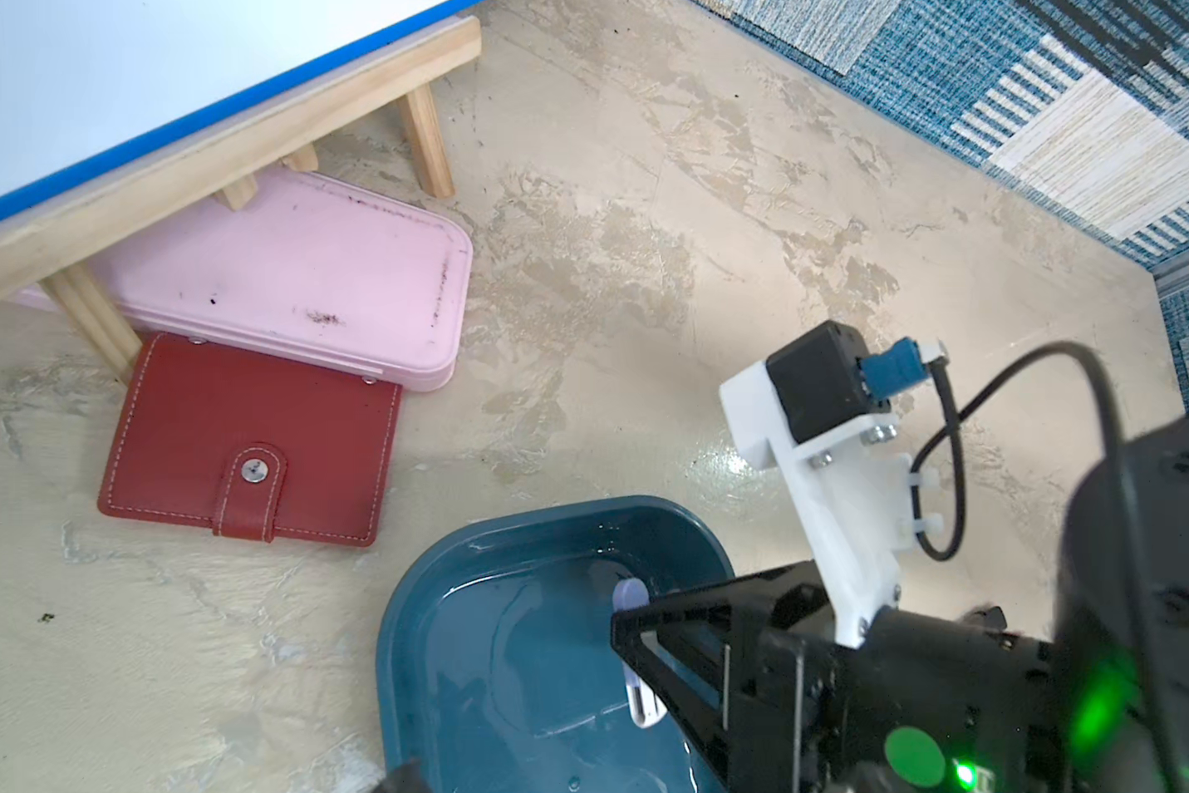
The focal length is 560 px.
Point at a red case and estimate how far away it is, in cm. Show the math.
Position in the image: (221, 407)
Edge pixels: (233, 536), (266, 355)
Apparent span = √((266 - 233)² + (536 - 355)²) = 184 px
True span ≈ 7.9 cm
Depth = focal length × true span / apparent span = 560 × 7.9 / 184 = 24.0 cm
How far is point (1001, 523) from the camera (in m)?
0.475
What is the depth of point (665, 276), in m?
0.390
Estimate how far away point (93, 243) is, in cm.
18.8
